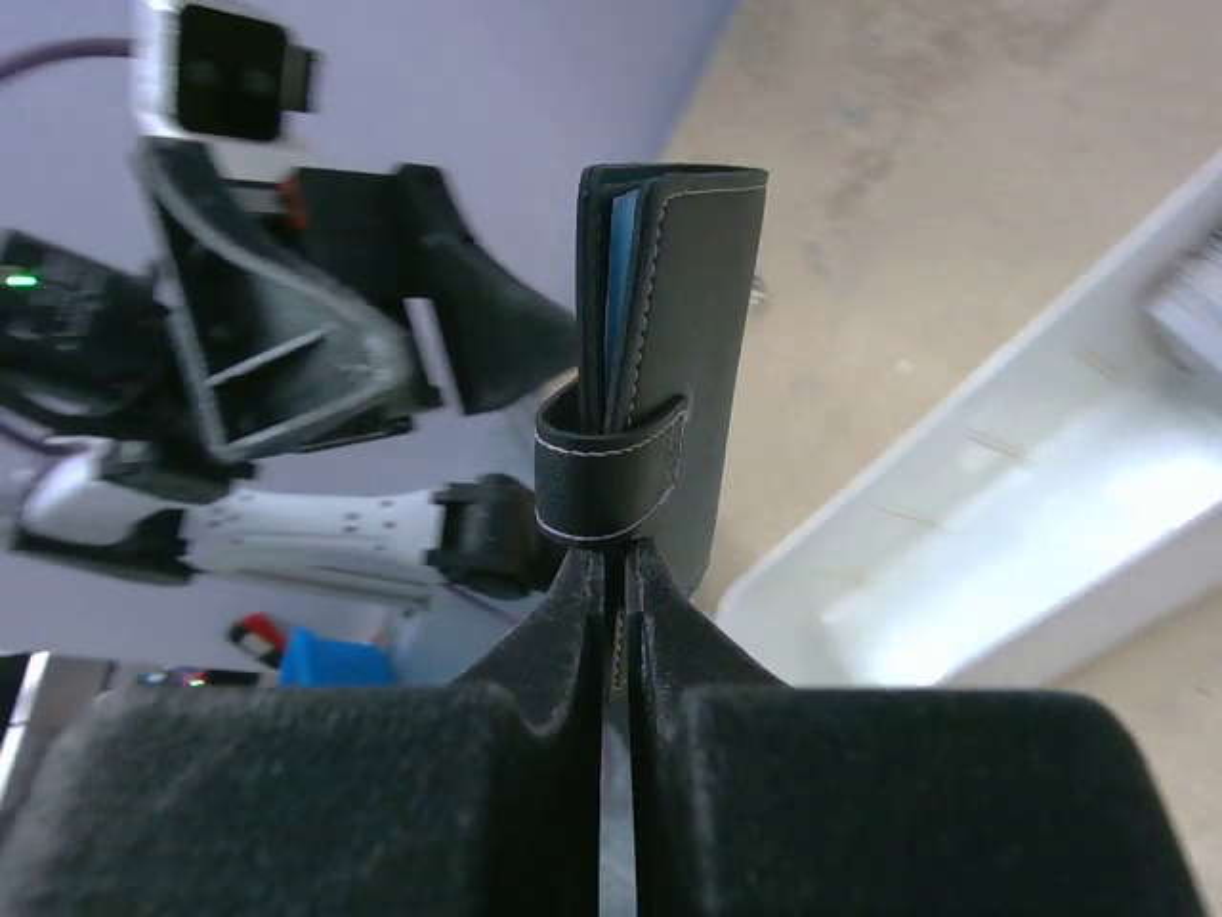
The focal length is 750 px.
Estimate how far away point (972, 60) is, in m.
0.463
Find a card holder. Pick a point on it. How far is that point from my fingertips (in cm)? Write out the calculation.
Where the fingertips would meet: at (617, 548), depth ~ 15.0 cm
Card holder: at (631, 440), depth ~ 12.9 cm
Forward = object depth - fingertip depth = 12.9 - 15.0 = -2.1 cm
Right of the fingertips ~ 0.2 cm
Down from the fingertips ~ -2.1 cm
Distance = sqrt(forward**2 + right**2 + down**2) = sqrt((-2.1)**2 + 0.2**2 + (-2.1)**2) = 3.0 cm
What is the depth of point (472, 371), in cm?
27.4
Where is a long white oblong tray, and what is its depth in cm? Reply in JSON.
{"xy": [1041, 520], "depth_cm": 36.3}
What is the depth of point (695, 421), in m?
0.157
